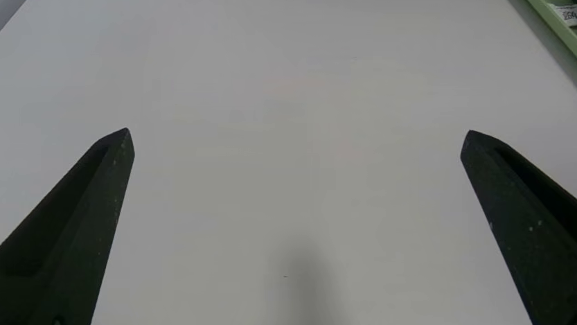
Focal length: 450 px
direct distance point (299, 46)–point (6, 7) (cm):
28.1
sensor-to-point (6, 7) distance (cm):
39.1
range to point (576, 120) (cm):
27.0
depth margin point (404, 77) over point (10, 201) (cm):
7.2
